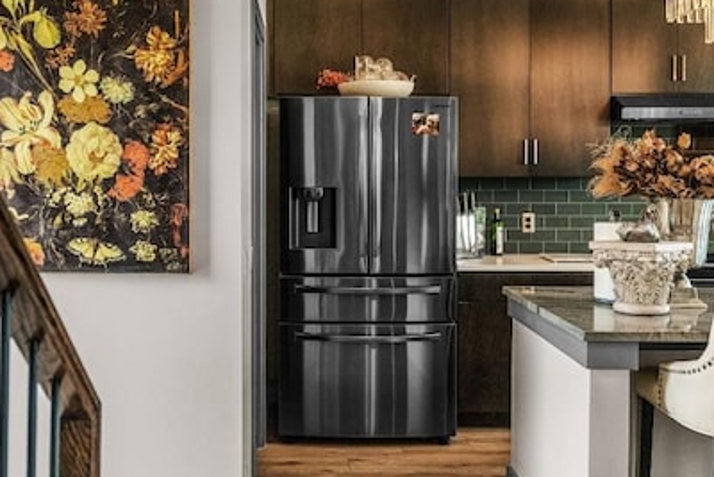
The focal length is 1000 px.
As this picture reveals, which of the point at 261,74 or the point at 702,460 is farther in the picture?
the point at 261,74

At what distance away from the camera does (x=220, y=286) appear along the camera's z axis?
10.4 ft

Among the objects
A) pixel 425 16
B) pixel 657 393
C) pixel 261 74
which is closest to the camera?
pixel 657 393

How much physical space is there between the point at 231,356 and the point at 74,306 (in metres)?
0.52

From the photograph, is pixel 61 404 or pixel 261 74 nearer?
pixel 61 404

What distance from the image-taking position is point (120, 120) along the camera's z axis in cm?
307

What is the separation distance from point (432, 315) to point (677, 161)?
6.43ft

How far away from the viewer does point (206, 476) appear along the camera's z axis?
3.22 meters

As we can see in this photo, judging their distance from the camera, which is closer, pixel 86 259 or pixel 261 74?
pixel 86 259

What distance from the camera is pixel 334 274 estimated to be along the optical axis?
15.8ft

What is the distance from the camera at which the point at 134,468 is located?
322 centimetres

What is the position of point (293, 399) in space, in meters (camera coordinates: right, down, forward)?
(-0.31, 0.78, 4.90)

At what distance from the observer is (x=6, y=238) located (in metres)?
1.13

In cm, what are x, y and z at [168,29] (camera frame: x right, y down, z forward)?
(-58, -65, 307)

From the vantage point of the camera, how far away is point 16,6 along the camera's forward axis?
304 cm

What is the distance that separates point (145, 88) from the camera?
10.1 feet

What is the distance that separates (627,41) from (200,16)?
3.03m

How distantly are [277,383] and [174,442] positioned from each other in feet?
7.05

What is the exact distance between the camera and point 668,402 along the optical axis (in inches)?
113

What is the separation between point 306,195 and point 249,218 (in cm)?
108

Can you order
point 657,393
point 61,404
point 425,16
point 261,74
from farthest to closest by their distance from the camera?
1. point 425,16
2. point 261,74
3. point 657,393
4. point 61,404

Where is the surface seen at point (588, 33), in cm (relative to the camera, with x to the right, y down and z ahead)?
(124, -110, 540)

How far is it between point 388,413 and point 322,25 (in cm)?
206
